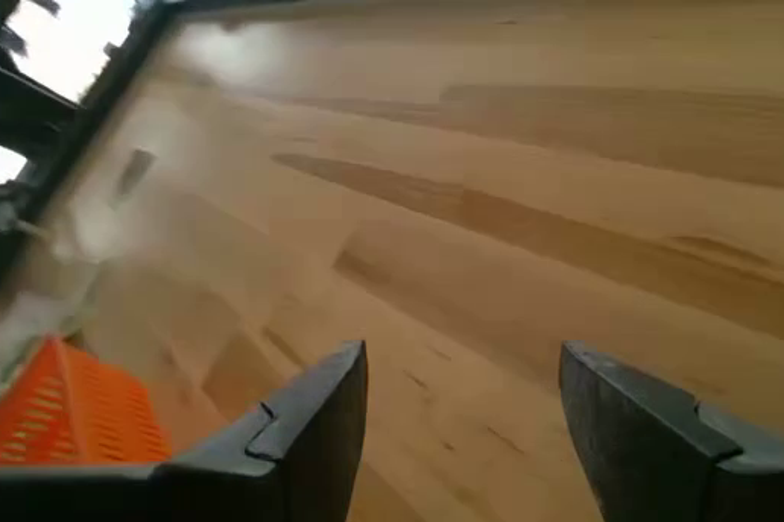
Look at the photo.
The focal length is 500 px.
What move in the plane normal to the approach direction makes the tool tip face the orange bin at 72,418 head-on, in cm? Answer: left by 16.0 centimetres / down by 7.5 centimetres
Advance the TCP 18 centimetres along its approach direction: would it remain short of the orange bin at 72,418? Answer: no
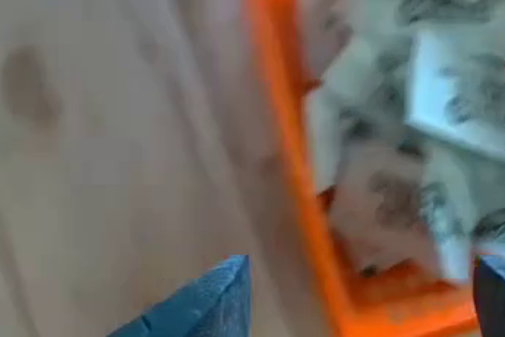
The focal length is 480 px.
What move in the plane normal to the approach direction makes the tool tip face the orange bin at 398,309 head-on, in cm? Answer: right by 1.4 centimetres / down by 3.3 centimetres
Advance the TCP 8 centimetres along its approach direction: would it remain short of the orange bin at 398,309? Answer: no
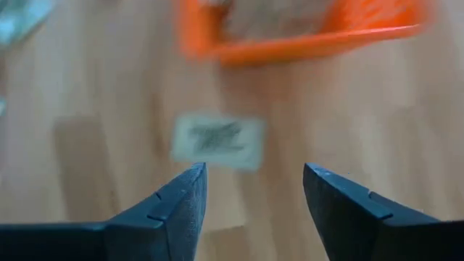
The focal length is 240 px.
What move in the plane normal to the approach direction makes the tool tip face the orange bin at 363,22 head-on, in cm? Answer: right by 6.9 centimetres / up by 6.8 centimetres
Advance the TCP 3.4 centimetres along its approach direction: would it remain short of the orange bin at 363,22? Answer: yes
